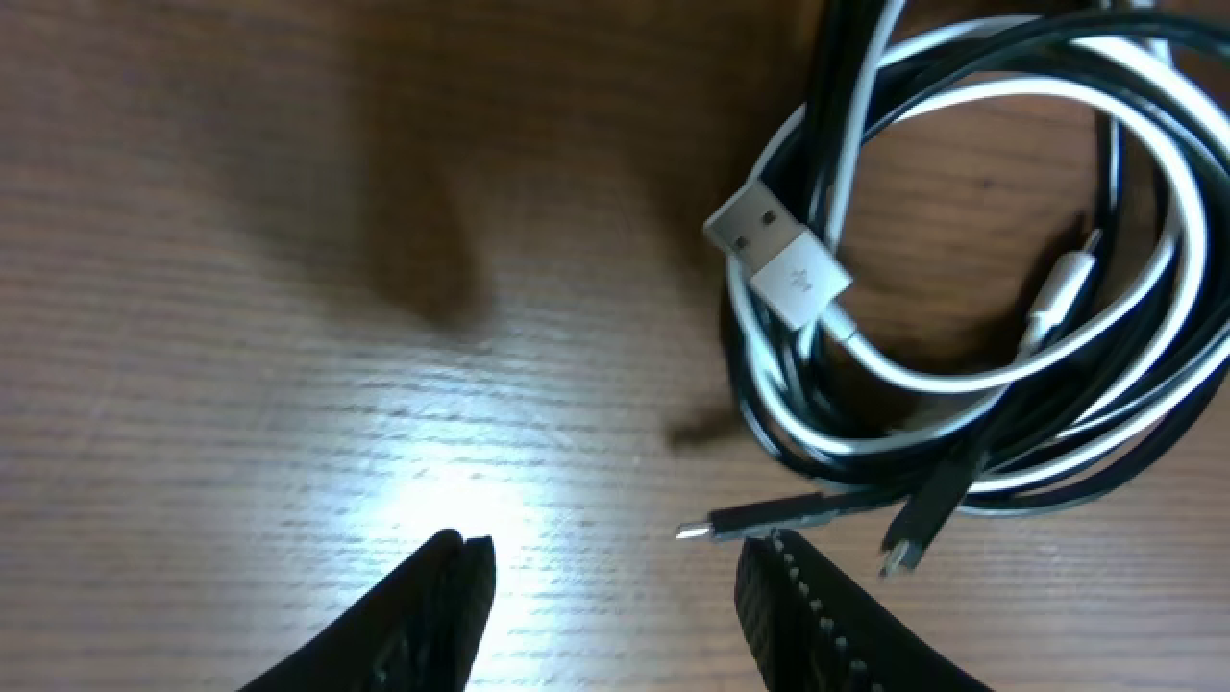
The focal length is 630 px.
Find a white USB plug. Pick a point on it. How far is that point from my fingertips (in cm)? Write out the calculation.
Where the fingertips would meet: at (613, 568), depth ~ 9.5 cm
White USB plug: at (796, 275), depth ~ 11.0 cm
Forward = object depth - fingertip depth = 11.0 - 9.5 = 1.5 cm
Right of the fingertips ~ 3.2 cm
Down from the fingertips ~ -4.6 cm
Straight-line distance = sqrt(forward**2 + right**2 + down**2) = sqrt(1.5**2 + 3.2**2 + (-4.6)**2) = 5.8 cm
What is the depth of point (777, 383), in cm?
12.8
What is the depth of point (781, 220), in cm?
10.7
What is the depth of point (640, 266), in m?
0.128
